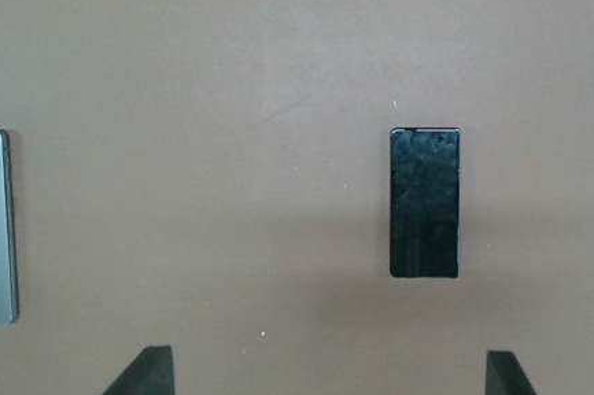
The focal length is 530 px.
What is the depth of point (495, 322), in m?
0.568
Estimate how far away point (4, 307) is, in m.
0.568
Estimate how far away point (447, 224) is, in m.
0.556
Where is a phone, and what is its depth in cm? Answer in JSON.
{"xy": [425, 154], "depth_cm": 55.0}
